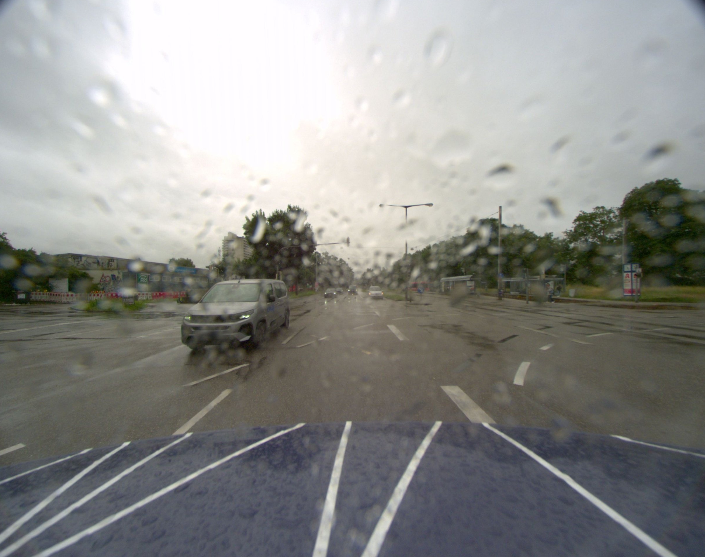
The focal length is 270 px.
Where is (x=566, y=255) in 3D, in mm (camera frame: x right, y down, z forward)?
(50728, -5286, 64114)

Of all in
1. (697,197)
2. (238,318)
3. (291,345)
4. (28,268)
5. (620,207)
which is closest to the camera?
(238,318)

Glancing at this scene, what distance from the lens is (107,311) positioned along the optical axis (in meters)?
17.7

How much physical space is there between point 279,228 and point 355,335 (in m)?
31.8

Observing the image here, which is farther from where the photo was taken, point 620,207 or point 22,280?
point 620,207

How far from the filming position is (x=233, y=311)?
21.5ft

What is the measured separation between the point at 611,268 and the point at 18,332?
88076 millimetres

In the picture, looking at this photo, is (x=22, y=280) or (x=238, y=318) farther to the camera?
(x=22, y=280)

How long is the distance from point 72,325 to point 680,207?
69.9 m

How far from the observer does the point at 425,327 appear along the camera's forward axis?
10.3m

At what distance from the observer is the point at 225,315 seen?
19.8 feet

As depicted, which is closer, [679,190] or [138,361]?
[138,361]

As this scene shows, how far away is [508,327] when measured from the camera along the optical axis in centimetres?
1043

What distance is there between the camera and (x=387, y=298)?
1350 inches

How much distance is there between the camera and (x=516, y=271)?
254 ft

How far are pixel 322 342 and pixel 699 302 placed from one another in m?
34.2

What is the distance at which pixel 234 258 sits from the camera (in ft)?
119

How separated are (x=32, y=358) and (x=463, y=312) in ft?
59.3

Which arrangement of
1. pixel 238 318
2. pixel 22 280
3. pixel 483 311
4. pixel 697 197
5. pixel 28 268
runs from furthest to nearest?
pixel 697 197 → pixel 22 280 → pixel 28 268 → pixel 483 311 → pixel 238 318

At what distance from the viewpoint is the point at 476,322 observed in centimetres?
1165

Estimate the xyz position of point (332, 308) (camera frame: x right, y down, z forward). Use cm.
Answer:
(-161, 232, 2076)

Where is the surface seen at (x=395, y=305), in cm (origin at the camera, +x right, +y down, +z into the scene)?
(361, 230, 2245)

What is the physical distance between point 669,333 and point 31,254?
50001mm
